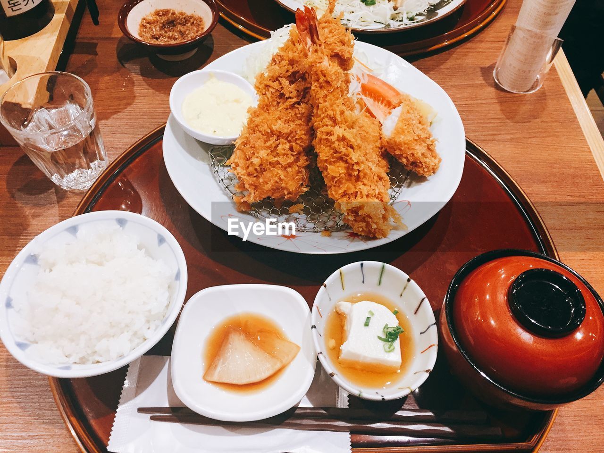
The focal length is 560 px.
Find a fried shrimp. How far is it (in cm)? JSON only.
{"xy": [345, 130], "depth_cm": 41.2}
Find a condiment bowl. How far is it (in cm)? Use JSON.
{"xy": [211, 319], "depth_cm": 37.9}
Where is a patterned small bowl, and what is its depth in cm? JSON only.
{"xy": [403, 302], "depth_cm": 38.2}
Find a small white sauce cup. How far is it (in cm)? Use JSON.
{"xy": [196, 83], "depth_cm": 47.7}
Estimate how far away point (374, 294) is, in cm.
38.9
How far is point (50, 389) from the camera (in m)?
0.364
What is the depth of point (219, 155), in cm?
46.0
